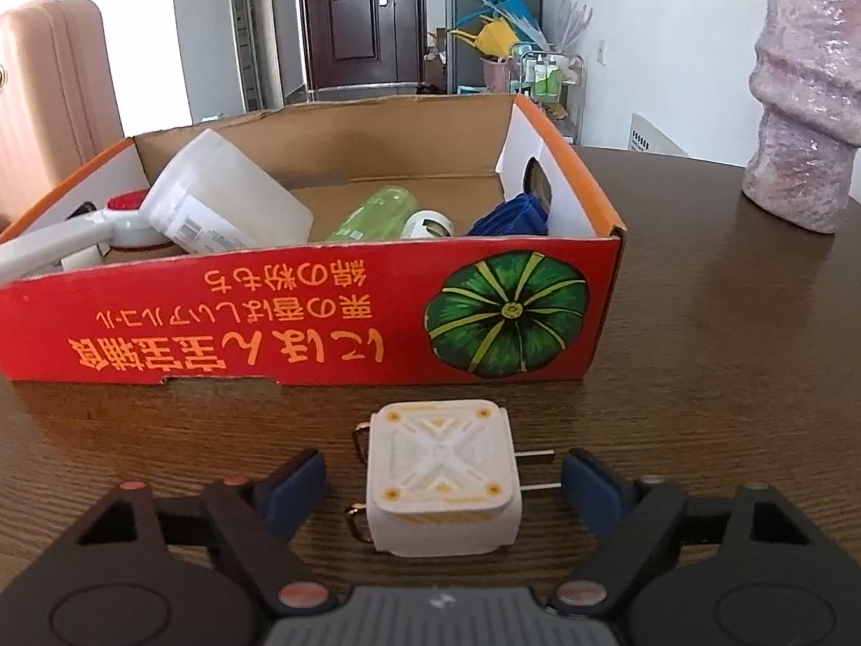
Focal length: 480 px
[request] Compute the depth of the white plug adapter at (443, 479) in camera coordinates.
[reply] 12.6 centimeters
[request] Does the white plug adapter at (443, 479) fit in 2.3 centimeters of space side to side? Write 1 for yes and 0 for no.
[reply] 0
